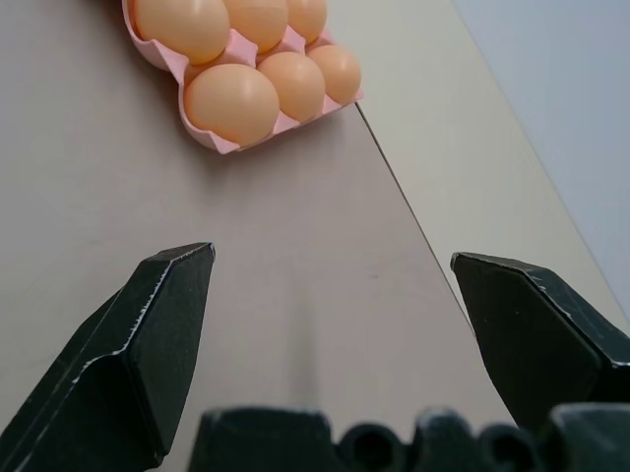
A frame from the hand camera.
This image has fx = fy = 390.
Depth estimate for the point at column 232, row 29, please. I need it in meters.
~0.201 meters
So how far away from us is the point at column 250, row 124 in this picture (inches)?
~7.2 inches
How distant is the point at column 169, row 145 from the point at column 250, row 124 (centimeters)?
~4.1 centimeters
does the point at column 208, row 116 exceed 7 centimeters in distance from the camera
Yes
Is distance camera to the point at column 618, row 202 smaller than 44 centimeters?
No
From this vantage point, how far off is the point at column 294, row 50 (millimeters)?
~238 millimeters
